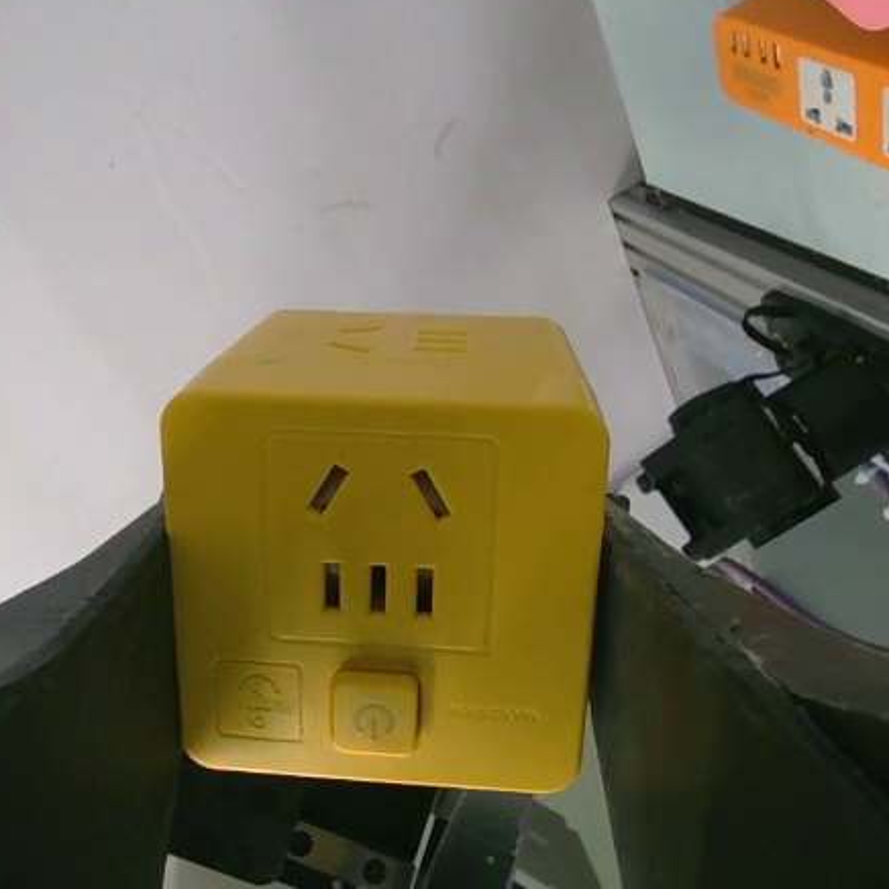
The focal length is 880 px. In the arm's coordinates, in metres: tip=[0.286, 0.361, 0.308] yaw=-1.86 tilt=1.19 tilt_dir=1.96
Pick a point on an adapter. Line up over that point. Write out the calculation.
Adapter: at (388, 439)
Going straight down, the gripper lands: right of the picture
Offset right in the picture ≈ -0.009 m
Offset up in the picture ≈ 0.033 m
Picture right, in the arm's axes = (cos(yaw), sin(yaw)) = (cos(-1.86), sin(-1.86)) = (-0.285, -0.958)
Picture up, in the arm's axes = (-sin(yaw), cos(yaw)) = (0.958, -0.285)
Move = offset right × picture right + offset up × picture up = -0.009 × (-0.285, -0.958) + 0.033 × (0.958, -0.285) = (0.034, -0.001) m
Goal = tip + move = (0.286, 0.361) + (0.034, -0.001) = (0.320, 0.360) m
Distance to move = √(0.034² + (-0.001)²) = 0.034 m
Lined up before moving (within 0.02 m)? 0.034 ≥ 0.02, so no
